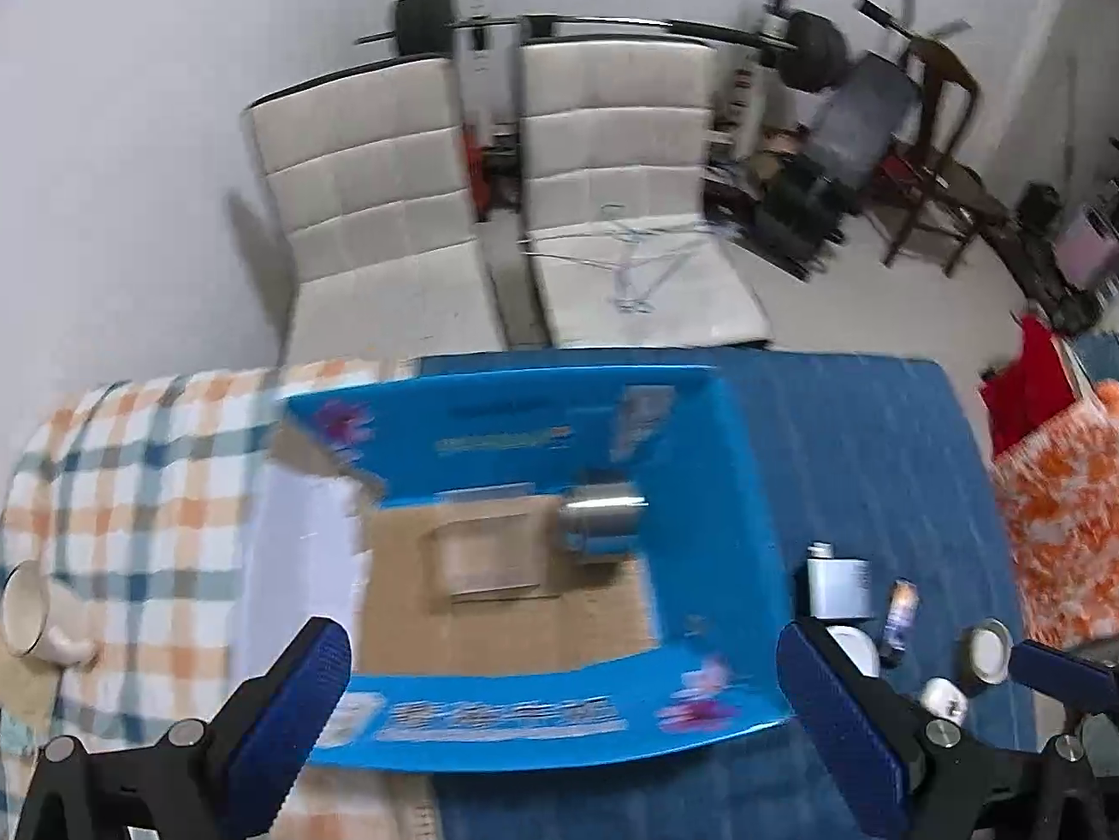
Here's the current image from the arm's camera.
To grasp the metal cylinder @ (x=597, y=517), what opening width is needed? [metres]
0.056 metres or so.

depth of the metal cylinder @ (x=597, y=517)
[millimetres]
Depth: 354 millimetres.

